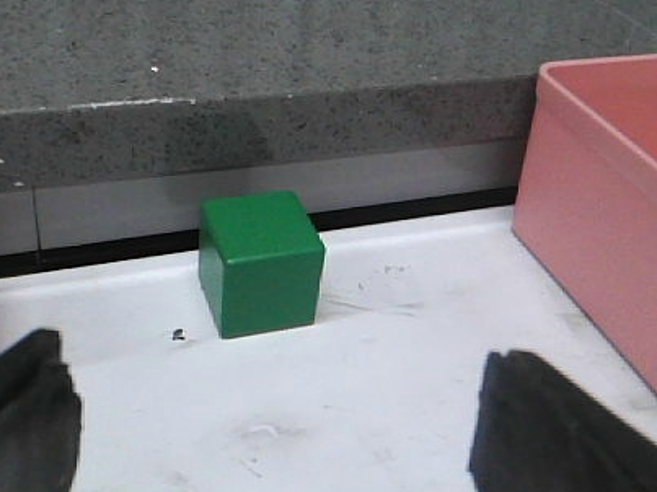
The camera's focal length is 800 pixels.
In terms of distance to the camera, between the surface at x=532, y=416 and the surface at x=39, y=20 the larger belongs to the surface at x=39, y=20.
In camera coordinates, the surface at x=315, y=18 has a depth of 46.5 cm.
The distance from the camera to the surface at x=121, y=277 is 40.7 cm.
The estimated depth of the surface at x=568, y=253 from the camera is 42.4 cm.
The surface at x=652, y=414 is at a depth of 37.6 cm.
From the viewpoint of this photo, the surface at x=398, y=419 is 35.8 cm away.
